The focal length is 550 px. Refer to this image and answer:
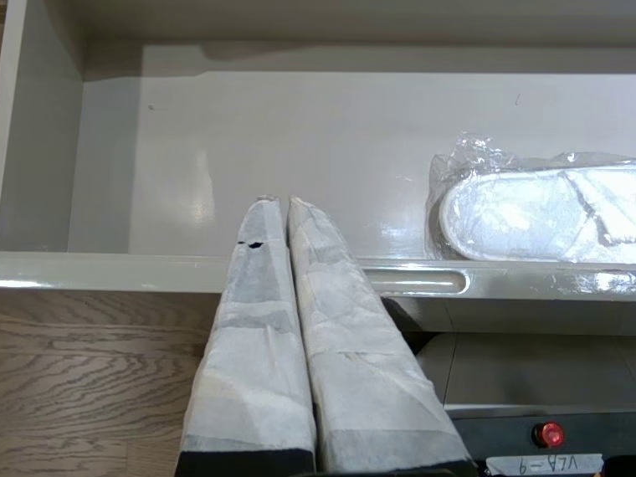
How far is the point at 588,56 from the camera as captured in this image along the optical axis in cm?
63.5

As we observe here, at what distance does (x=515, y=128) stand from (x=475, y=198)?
110mm

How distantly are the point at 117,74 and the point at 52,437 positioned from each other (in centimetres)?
59.8

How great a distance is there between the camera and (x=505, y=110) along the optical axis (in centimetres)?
60.8

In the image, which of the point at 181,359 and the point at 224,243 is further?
the point at 181,359

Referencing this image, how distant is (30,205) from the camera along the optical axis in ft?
1.374

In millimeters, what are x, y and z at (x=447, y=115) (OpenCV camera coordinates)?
(133, -129, 599)

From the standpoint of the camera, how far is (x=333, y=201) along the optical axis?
21.95 inches

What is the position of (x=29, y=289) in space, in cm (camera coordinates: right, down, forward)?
(-16.7, 3.0, 29.8)

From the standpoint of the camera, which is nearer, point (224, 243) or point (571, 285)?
point (571, 285)

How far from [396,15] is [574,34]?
0.642 ft

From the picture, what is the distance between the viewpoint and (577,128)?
2.005 ft

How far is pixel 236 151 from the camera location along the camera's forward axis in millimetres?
562

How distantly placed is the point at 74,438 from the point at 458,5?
804 millimetres

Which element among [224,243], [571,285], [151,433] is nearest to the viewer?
[571,285]

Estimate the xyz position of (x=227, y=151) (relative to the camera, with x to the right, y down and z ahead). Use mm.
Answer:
(-94, -90, 560)

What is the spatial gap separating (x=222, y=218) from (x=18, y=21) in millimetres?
249

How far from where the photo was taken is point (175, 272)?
308 millimetres

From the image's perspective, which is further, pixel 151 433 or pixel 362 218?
pixel 151 433

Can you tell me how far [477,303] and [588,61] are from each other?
415 mm

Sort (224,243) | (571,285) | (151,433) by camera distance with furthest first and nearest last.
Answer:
(151,433) > (224,243) > (571,285)

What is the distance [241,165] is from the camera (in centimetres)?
55.8

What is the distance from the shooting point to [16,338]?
0.854 metres
